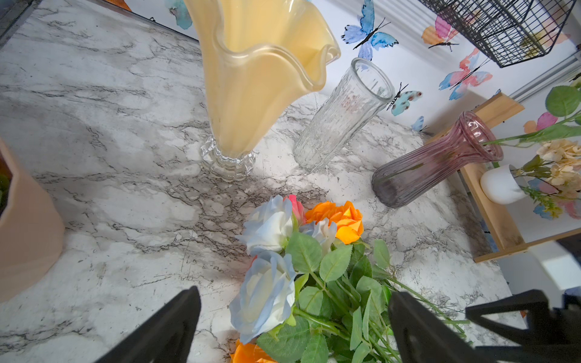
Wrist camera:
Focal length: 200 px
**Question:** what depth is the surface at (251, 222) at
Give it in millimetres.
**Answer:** Around 212 mm

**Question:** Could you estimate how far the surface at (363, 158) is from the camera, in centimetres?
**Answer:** Around 51.5 cm

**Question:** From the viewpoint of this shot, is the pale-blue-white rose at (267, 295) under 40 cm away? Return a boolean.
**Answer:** True

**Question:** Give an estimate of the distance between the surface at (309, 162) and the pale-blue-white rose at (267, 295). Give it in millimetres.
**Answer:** Around 257 mm

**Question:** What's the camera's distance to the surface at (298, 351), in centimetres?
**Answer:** Around 21.6 cm

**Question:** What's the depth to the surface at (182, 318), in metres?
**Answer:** Around 0.087 m

